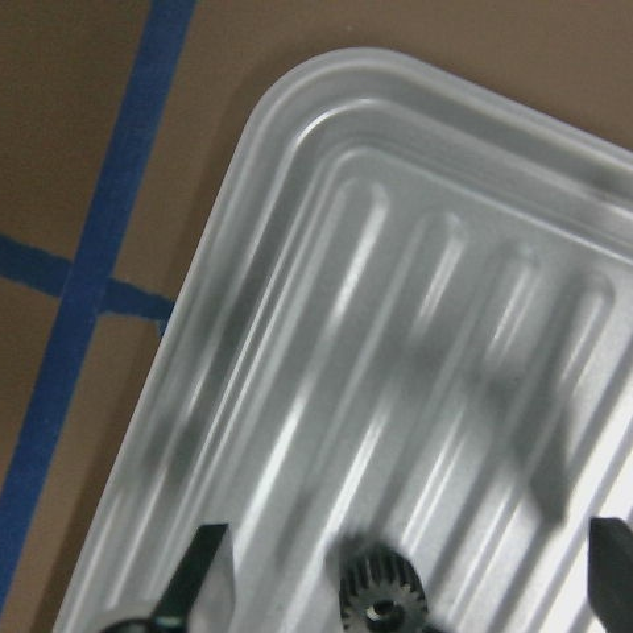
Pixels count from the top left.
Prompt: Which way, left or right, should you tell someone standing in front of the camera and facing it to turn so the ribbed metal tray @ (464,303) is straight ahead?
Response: left

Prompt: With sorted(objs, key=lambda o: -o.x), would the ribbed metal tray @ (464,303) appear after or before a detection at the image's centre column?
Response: before

